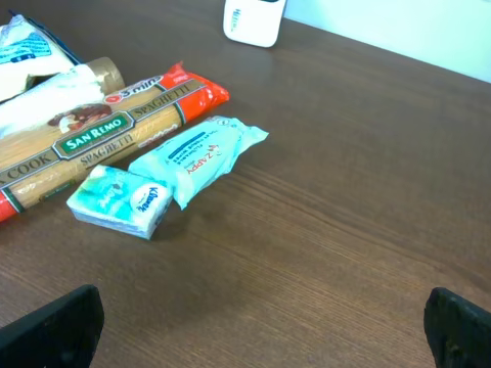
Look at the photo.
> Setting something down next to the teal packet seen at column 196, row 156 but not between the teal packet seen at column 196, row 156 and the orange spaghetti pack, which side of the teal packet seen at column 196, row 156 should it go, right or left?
Right
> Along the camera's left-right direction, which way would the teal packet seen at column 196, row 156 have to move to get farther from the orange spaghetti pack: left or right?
Right
